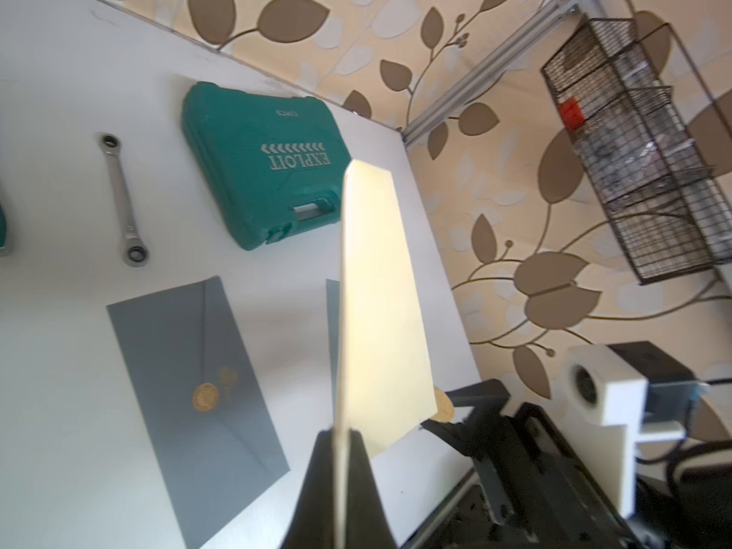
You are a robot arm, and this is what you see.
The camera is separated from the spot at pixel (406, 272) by 0.148 meters.
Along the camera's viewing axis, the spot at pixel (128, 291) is 0.278 meters out.
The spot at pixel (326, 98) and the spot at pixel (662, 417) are 0.678 meters apart.
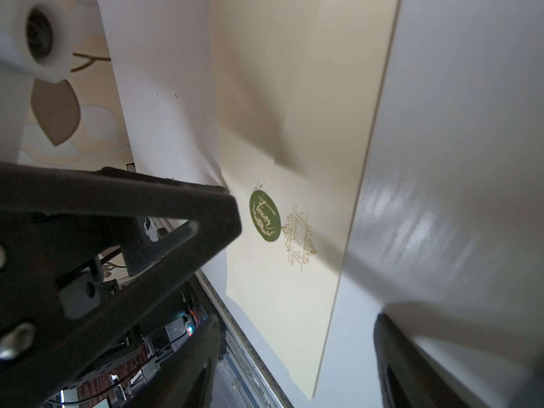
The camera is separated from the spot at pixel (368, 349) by 0.104 meters.
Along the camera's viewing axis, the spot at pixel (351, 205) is 0.090 meters out.
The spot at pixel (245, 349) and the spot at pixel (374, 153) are 0.220 meters apart.
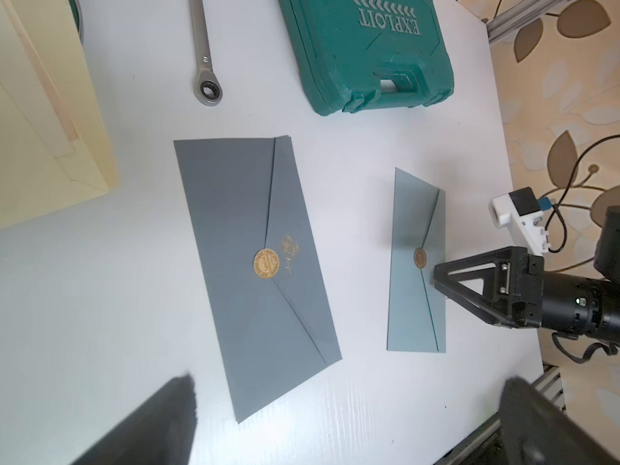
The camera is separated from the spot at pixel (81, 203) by 0.236 meters.
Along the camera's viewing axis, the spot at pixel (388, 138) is 0.413 meters out.
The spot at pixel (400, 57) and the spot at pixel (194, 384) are 0.381 meters apart.
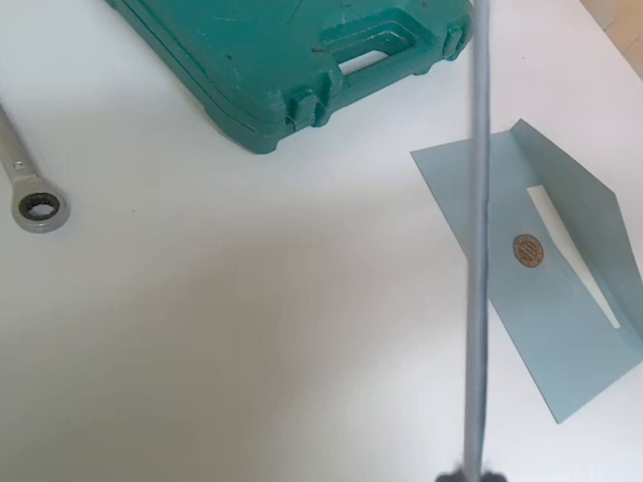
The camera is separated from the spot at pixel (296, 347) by 0.305 meters.
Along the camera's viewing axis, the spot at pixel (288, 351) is 0.303 meters out.
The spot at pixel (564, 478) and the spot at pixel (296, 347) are 0.183 meters apart.
